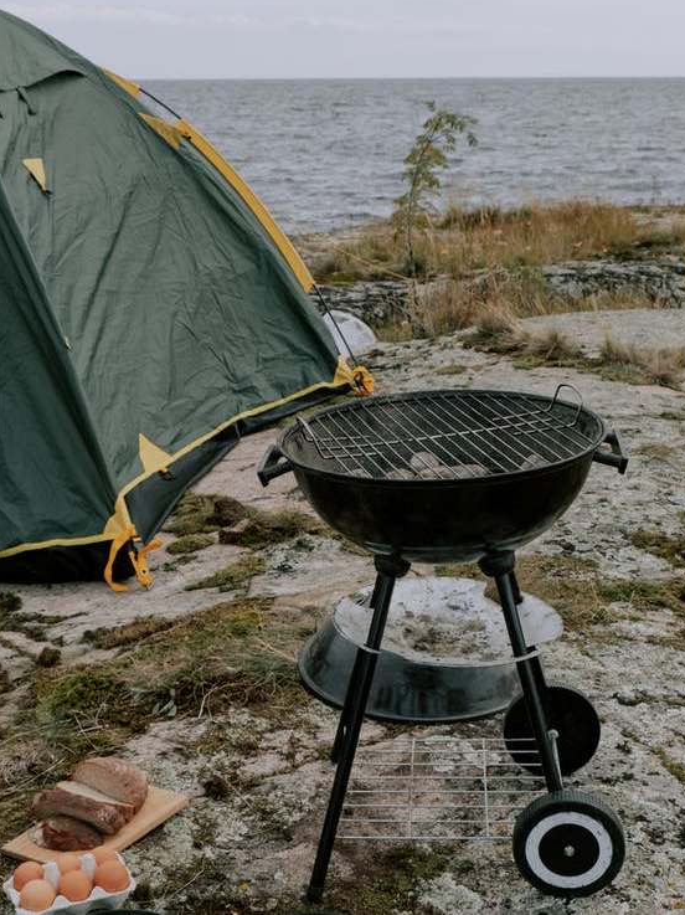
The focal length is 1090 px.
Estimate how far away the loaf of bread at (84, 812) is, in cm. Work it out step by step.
Opposite edges: (37, 796), (131, 818)
True size ≈ 25.3 cm
Size in the image = sqrt((131 - 37)^2 + (818 - 796)^2) = 97 px
Depth = focal length * true size / size in the image = 1090 * 25.3 / 97 = 284.3 cm
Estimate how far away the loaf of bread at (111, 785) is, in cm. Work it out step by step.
Opposite edges: (78, 763), (146, 799)
True size ≈ 20.6 cm
Size in the image = sqrt((146 - 78)^2 + (799 - 763)^2) = 77 px
Depth = focal length * true size / size in the image = 1090 * 20.6 / 77 = 291.6 cm
